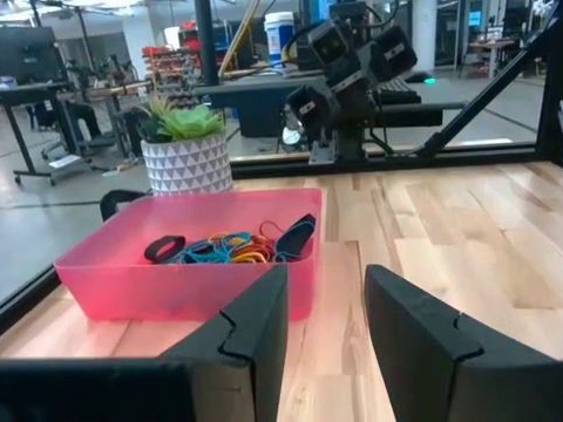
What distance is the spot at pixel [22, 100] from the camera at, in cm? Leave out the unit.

338.5

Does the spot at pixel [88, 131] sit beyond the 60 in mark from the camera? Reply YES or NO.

YES

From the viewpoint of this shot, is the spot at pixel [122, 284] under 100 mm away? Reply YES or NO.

NO

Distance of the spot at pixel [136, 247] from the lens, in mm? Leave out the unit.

508

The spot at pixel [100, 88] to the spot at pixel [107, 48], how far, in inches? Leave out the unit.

24.0

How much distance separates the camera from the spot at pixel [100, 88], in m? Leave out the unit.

3.662

